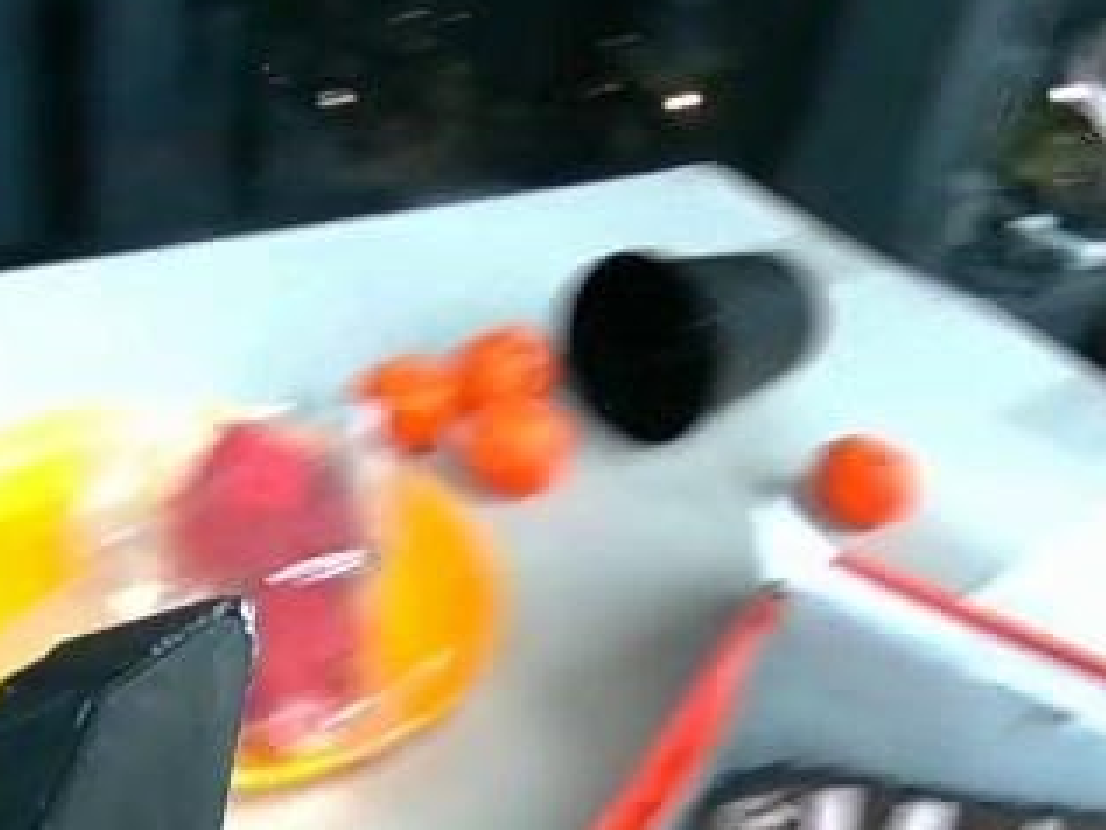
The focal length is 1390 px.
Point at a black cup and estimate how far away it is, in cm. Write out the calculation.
Location: (670, 341)
Edge pixels: (565, 348), (813, 348)
Size in the image = 813 − 565 = 248 px
Actual size ≈ 11.0 cm
Distance from the camera = focal length × actual size ÷ size in the image = 1390 × 11.0 ÷ 248 = 61.7 cm
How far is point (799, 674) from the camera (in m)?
0.37
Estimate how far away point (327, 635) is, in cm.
40.0
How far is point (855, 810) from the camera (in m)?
0.35
